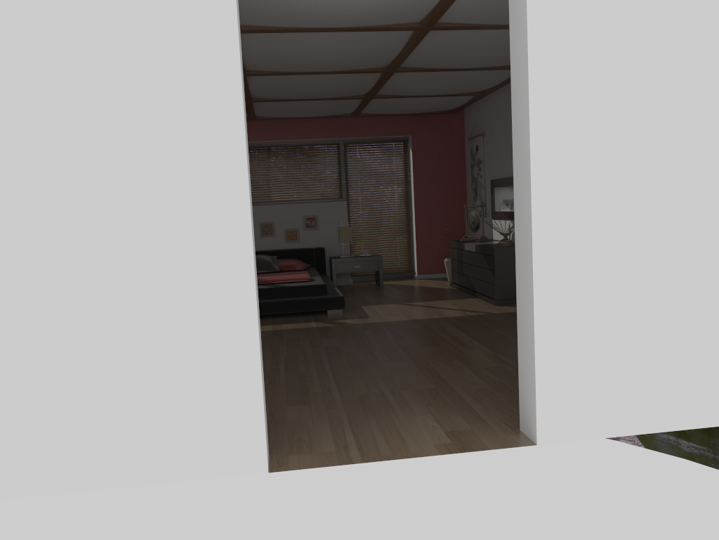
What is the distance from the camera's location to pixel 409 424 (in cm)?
316

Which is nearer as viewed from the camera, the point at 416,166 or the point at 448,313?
the point at 448,313

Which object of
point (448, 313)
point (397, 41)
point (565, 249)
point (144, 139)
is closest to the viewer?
point (144, 139)

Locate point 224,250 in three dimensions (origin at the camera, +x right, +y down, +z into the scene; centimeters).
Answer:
(-55, -8, 255)

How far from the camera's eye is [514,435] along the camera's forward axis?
2.93 metres

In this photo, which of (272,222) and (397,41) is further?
(272,222)

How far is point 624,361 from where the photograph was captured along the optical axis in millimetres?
2825

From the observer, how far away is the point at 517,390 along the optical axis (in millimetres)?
3621

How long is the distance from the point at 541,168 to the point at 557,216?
22 centimetres

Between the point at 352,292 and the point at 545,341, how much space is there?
5.45m

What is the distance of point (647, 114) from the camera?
2729 mm

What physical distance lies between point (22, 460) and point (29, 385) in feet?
1.02

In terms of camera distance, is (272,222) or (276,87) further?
(272,222)

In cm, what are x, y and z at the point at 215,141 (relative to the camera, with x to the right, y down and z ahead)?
(-58, -51, 250)

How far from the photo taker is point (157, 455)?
2589 millimetres

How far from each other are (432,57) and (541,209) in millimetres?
3044

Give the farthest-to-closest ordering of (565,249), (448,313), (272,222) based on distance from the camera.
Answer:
(272,222), (448,313), (565,249)

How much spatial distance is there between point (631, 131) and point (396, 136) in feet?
21.2

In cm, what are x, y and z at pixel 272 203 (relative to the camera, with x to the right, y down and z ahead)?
(-126, -96, 902)

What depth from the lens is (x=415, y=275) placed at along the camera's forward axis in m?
9.27

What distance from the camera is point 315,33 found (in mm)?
4483

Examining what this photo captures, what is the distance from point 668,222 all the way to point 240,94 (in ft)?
6.39

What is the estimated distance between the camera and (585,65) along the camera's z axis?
2.67 m
